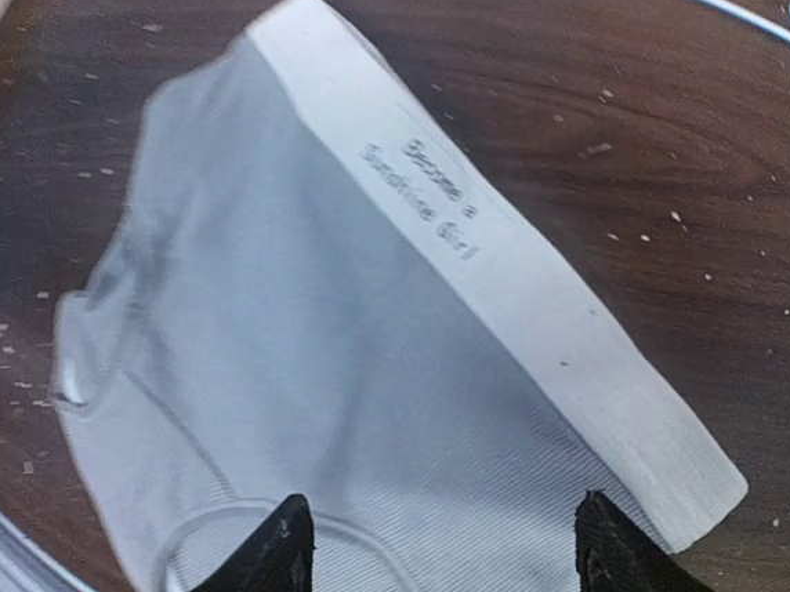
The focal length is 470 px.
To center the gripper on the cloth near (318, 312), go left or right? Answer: Left.
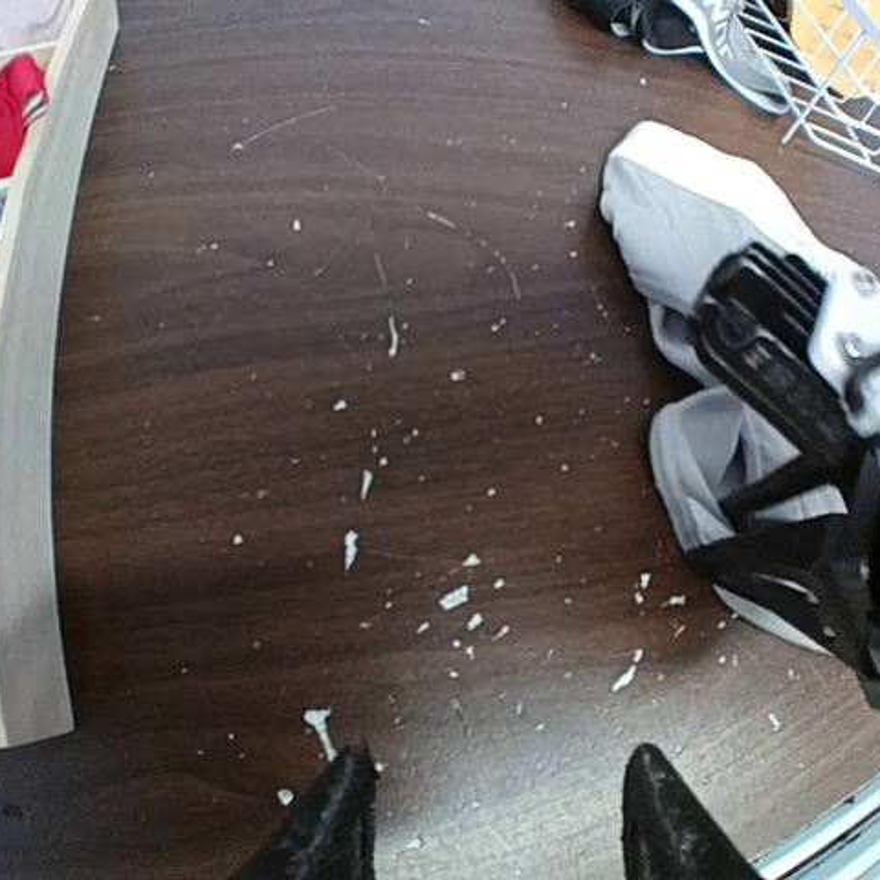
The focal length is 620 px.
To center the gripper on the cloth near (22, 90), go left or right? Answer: Left.
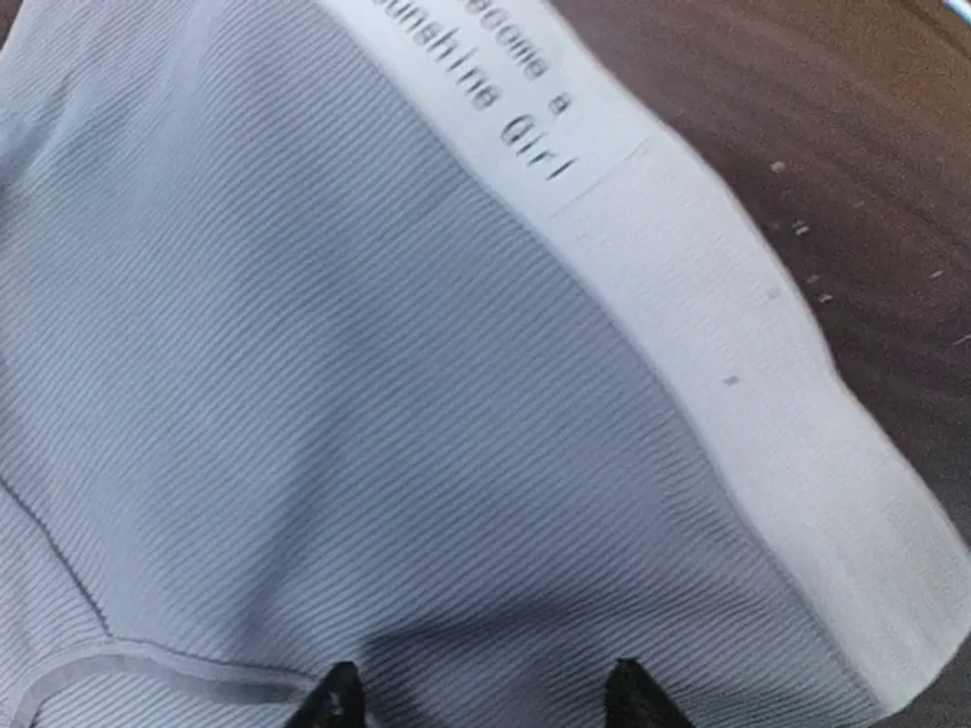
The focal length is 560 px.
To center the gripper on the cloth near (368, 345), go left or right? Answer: Left.
